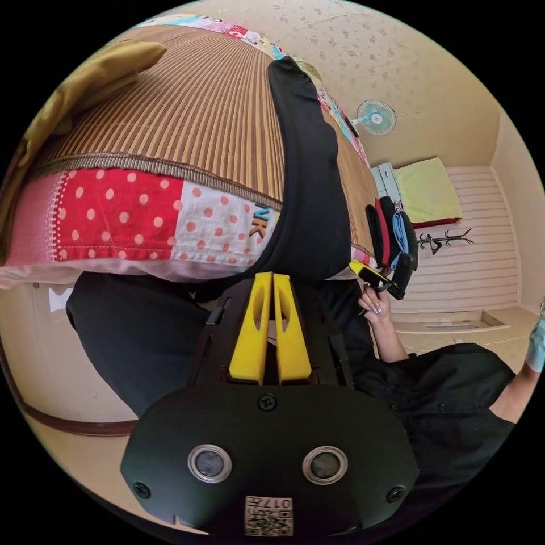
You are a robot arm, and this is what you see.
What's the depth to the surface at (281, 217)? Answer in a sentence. Seen from the camera, the surface at (281, 217) lies at a depth of 23.7 centimetres.
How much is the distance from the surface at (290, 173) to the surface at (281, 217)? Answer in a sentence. The real-world distance between the surface at (290, 173) and the surface at (281, 217) is approximately 9.0 centimetres.
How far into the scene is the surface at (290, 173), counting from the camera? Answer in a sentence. The distance between the lens and the surface at (290, 173) is 24.3 centimetres.
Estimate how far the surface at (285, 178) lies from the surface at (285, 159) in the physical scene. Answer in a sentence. distance from the surface at (285, 159) to the surface at (285, 178) is roughly 5.0 centimetres
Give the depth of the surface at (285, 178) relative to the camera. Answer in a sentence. The range from the camera to the surface at (285, 178) is 24.4 centimetres.
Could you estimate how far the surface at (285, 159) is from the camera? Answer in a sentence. From the viewpoint of this photo, the surface at (285, 159) is 25.0 centimetres away.
